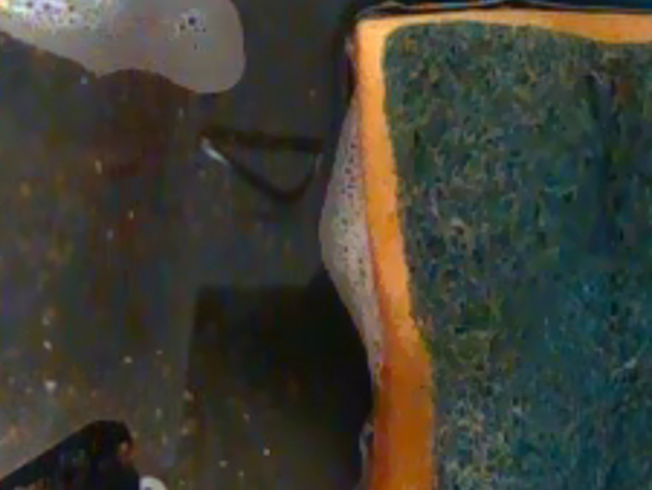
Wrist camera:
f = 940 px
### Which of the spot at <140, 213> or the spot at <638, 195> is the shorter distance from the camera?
the spot at <638, 195>

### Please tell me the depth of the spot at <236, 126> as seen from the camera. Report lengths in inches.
4.7 in

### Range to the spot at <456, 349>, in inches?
3.6 in

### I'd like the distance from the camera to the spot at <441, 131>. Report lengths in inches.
3.6 in

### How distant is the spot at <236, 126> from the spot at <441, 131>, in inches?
1.4 in

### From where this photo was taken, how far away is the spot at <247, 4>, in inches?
4.6 in

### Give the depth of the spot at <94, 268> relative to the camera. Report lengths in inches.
4.8 in

